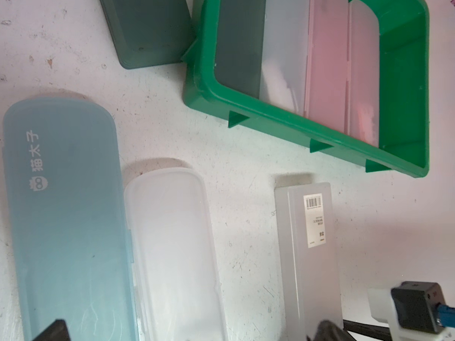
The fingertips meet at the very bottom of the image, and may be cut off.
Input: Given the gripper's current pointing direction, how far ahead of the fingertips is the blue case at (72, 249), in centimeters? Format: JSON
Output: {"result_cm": 8.1}
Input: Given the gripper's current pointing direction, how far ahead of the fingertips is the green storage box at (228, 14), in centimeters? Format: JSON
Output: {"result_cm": 22.0}
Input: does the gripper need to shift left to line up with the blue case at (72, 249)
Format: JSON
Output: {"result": true}
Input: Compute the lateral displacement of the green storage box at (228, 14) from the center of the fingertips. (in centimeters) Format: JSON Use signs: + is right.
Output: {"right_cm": 3.5}
